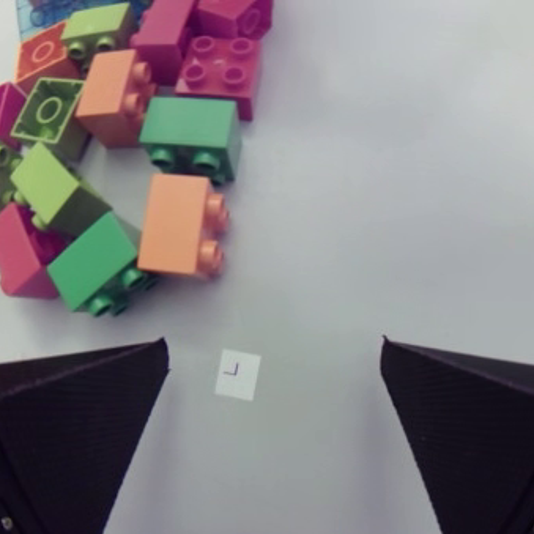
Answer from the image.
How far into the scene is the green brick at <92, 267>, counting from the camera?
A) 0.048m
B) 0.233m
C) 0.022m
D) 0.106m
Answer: D
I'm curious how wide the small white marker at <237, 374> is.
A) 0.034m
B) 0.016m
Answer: B
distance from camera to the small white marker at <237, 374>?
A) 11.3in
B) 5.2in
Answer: B
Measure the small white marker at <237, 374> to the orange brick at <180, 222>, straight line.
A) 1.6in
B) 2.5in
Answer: B
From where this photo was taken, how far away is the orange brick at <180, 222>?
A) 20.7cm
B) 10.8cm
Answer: B
